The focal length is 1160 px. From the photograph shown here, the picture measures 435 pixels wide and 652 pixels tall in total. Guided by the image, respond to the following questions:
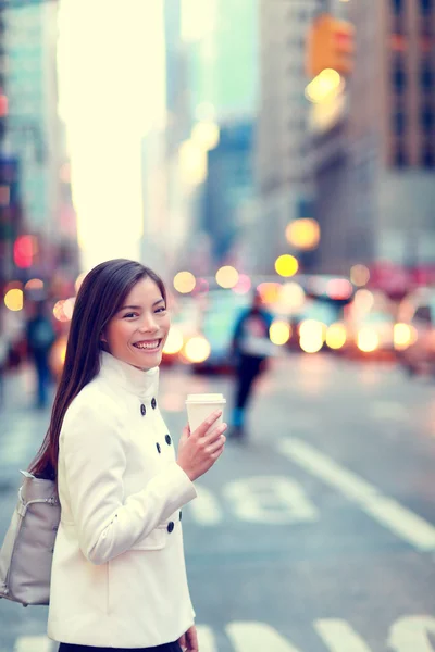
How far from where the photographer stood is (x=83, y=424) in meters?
2.89

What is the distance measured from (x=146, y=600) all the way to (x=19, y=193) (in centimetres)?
6508

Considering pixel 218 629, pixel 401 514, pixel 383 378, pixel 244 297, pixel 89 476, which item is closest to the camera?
pixel 89 476

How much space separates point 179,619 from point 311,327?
119 feet

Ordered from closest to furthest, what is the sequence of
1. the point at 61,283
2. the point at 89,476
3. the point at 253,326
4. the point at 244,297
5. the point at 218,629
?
the point at 89,476 → the point at 218,629 → the point at 253,326 → the point at 244,297 → the point at 61,283

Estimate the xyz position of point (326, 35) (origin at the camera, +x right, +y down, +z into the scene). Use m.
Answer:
(1.36, -3.62, 14.44)

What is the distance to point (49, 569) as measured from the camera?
3.14 meters

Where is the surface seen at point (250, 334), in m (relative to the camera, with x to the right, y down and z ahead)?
(0.43, 0.11, 14.95)

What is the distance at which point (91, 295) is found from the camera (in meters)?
3.08

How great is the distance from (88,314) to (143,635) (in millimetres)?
841

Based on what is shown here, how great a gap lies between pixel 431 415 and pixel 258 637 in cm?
1176

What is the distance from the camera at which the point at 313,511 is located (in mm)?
9461

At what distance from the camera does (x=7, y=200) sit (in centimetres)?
5647

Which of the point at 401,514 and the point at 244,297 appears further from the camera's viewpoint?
the point at 244,297

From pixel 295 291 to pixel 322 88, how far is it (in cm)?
3299

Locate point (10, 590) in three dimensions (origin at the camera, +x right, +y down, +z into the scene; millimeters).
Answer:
(-564, 721, 3156)

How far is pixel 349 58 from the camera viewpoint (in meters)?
14.9

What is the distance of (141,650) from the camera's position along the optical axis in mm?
2967

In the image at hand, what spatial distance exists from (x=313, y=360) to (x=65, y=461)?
107 ft

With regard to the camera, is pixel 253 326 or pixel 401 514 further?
pixel 253 326

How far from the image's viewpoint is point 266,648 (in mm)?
5762

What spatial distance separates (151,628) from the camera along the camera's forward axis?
2.95 meters
